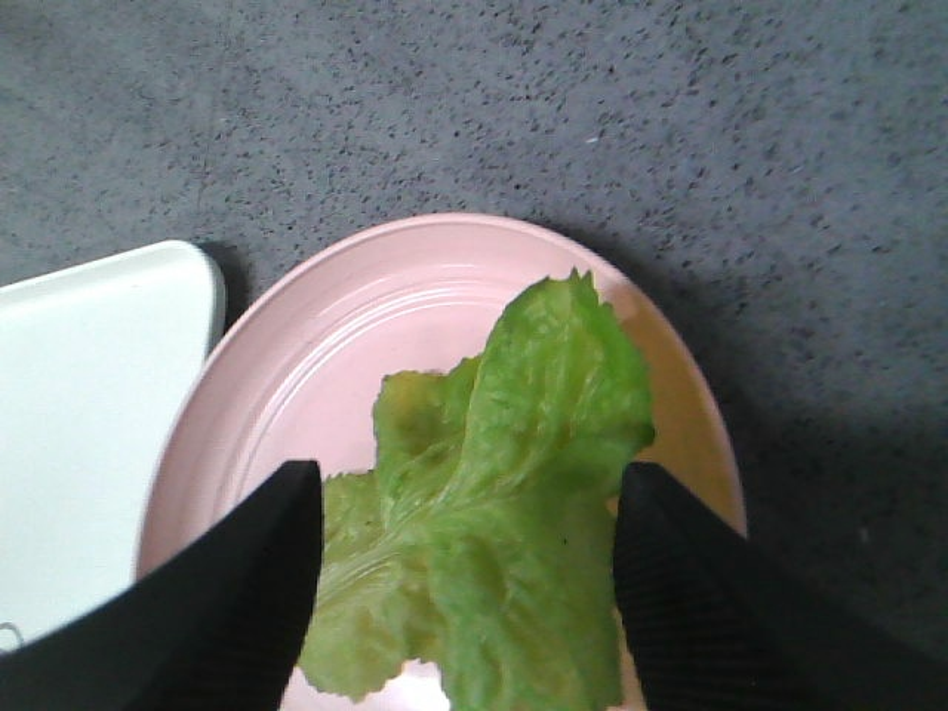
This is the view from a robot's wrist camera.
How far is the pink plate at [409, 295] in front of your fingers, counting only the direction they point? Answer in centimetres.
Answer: 13.7 centimetres ahead.
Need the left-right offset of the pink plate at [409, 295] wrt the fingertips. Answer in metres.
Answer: From here, 0.021 metres to the left.
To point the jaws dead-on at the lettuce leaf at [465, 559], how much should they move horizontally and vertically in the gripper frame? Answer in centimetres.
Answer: Go 0.2 centimetres to the left and 4.5 centimetres down.
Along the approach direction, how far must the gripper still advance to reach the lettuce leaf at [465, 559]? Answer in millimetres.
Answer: Approximately 47 millimetres.
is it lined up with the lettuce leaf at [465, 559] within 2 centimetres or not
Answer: No
